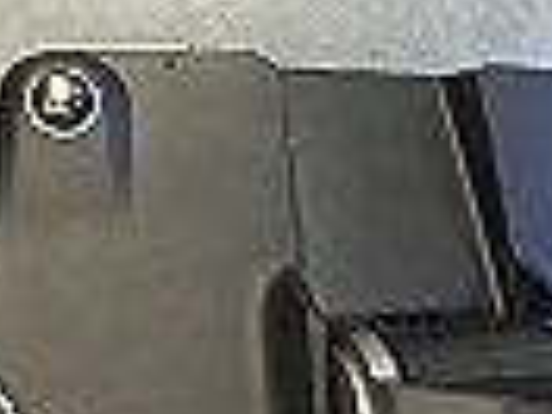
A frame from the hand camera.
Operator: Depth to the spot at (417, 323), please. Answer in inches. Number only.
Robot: 18.6
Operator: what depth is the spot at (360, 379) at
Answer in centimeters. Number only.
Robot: 34.4
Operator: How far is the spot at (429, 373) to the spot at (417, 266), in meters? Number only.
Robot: 0.161
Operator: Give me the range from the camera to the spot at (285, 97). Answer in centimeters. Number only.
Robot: 53.3
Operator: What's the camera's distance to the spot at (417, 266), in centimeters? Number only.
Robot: 49.7
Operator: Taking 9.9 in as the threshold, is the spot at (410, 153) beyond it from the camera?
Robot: Yes
